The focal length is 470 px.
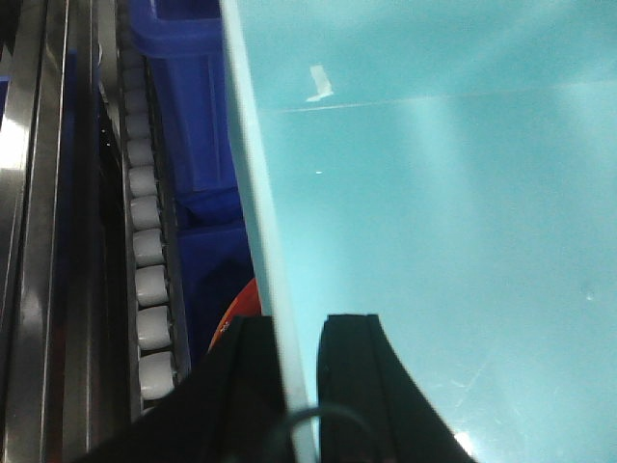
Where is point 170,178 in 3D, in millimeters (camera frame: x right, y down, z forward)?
(-126, -31, 480)

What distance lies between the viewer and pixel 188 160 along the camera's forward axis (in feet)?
1.555

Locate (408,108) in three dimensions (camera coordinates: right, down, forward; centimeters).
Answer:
(5.7, -5.1, 24.3)

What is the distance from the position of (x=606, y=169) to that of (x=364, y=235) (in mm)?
131

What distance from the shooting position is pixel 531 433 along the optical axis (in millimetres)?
197

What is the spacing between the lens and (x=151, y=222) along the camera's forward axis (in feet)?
1.372

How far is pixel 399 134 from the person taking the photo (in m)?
0.236

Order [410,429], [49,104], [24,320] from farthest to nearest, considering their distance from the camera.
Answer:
1. [49,104]
2. [24,320]
3. [410,429]

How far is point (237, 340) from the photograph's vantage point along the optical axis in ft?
0.325

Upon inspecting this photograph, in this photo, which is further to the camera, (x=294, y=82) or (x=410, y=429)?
(x=294, y=82)

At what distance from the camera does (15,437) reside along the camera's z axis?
0.302 meters

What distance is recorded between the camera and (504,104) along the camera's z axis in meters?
0.253

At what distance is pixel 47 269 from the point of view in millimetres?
373

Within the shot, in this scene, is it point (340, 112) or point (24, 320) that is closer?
point (340, 112)

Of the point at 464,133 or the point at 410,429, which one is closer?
the point at 410,429

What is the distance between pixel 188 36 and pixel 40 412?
0.264 meters

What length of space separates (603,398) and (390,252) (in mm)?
108

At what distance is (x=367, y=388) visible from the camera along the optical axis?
8.3 centimetres

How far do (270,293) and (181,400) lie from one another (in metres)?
0.033

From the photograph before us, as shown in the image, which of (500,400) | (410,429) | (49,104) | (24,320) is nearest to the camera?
(410,429)

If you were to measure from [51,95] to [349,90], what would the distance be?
0.364 meters

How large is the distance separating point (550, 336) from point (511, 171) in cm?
7.9

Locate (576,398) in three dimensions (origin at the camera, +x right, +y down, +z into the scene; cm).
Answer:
(11.9, 8.1, 20.3)
